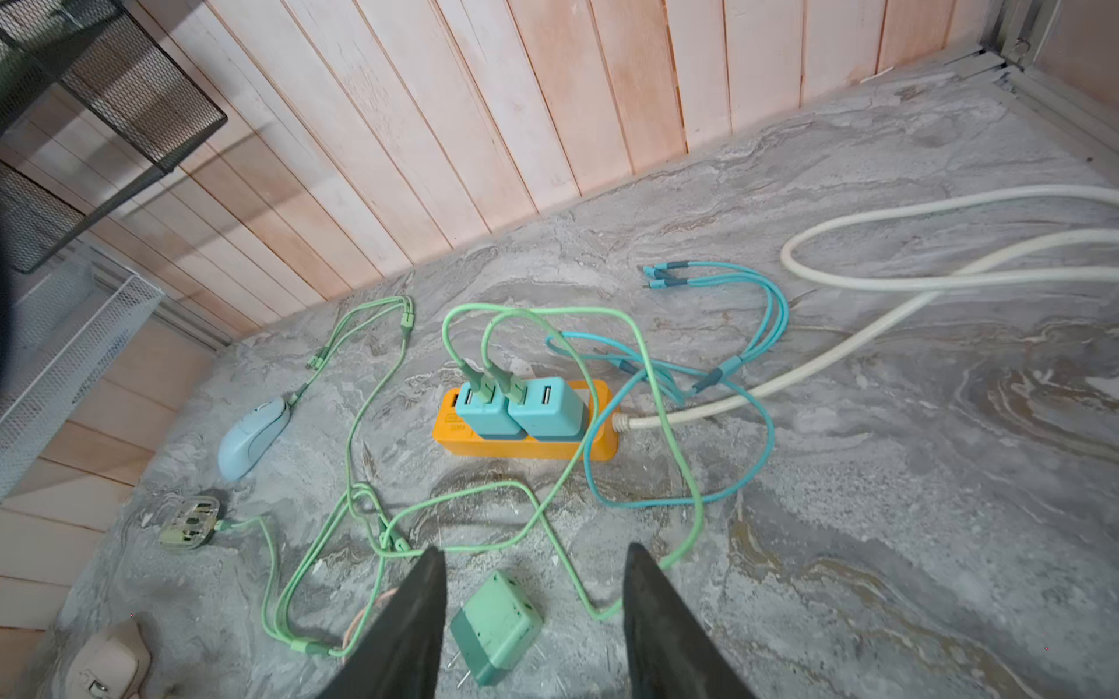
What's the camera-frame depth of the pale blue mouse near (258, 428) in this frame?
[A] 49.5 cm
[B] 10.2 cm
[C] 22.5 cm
[A]
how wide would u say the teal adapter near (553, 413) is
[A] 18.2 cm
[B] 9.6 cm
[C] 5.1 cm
[C]
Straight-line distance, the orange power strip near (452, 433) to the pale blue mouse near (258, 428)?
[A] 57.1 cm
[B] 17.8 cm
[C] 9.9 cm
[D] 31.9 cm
[D]
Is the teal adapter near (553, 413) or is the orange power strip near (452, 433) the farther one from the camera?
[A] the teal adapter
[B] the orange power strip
[B]
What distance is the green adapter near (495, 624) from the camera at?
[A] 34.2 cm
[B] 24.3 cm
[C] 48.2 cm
[B]
